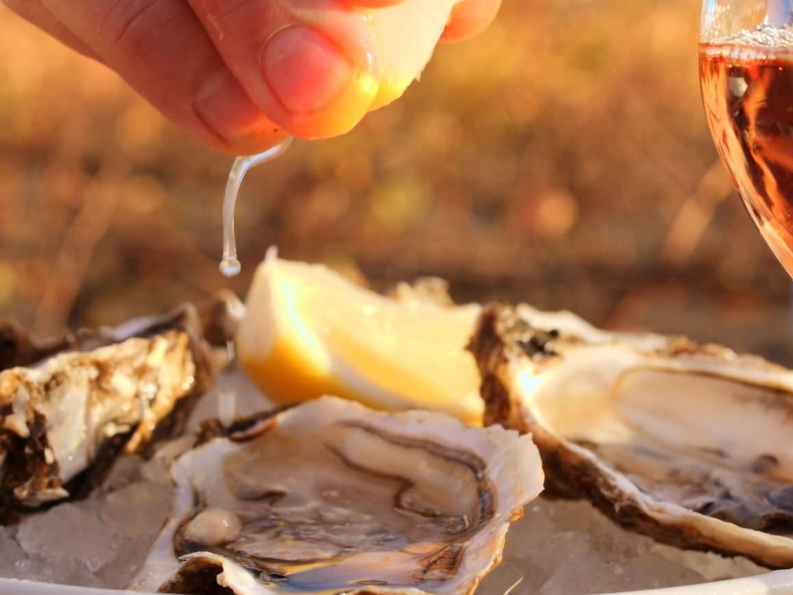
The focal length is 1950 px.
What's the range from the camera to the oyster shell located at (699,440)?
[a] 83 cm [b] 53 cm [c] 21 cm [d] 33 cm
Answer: d
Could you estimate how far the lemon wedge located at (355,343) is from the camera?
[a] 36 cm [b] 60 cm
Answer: a
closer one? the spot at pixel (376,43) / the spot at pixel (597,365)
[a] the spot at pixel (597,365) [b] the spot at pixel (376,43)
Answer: b
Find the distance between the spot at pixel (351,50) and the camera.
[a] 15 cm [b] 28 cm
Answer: b
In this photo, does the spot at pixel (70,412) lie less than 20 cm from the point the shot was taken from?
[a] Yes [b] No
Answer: b
